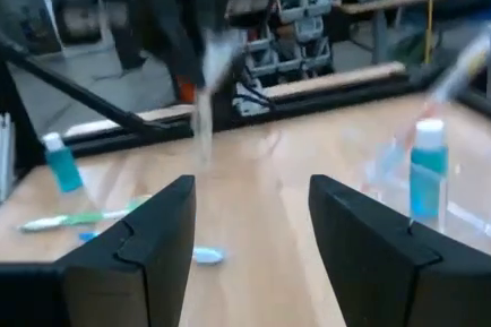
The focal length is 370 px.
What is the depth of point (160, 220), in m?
0.074
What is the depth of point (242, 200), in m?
0.445
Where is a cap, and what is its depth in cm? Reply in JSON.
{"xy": [430, 140], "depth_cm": 32.2}
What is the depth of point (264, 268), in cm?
34.0
